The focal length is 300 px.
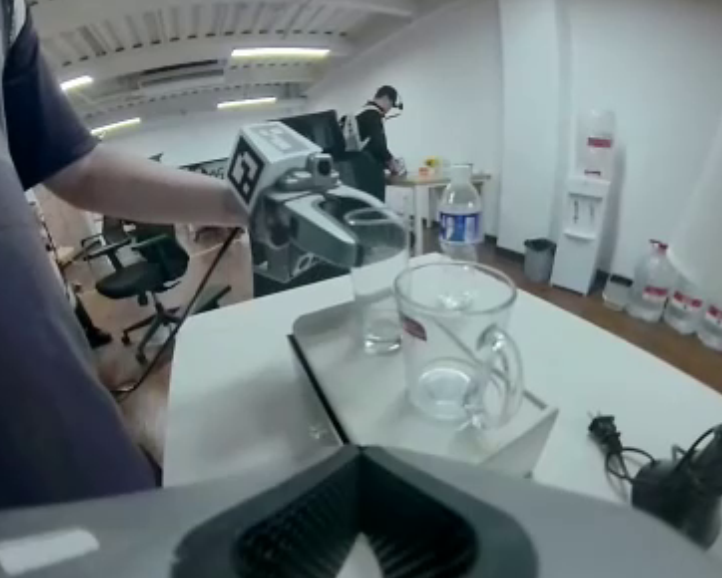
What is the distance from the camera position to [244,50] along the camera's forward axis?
3332 mm

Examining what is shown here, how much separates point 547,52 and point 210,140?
208.62 inches

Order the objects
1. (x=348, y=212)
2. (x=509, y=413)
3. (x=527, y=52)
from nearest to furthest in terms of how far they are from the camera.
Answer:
(x=509, y=413), (x=348, y=212), (x=527, y=52)

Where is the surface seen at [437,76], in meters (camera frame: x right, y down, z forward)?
(0.839, -2.371, 2.926)

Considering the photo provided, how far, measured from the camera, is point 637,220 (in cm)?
170.9

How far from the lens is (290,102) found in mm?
5188

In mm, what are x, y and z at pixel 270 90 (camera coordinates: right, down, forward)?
(-1686, -3698, 4963)

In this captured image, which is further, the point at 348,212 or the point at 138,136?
the point at 138,136

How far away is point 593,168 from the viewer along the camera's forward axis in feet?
5.60

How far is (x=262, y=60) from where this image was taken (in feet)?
13.75

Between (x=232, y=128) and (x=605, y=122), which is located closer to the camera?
(x=605, y=122)

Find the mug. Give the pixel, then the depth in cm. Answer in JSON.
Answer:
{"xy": [455, 337], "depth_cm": 17.3}

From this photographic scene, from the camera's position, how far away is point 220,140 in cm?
499.2

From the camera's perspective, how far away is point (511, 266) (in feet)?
8.42

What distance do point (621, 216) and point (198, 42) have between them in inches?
204.59

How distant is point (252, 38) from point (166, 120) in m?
2.29

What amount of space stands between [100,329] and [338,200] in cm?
266.0

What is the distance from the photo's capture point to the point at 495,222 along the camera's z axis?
115.42 inches
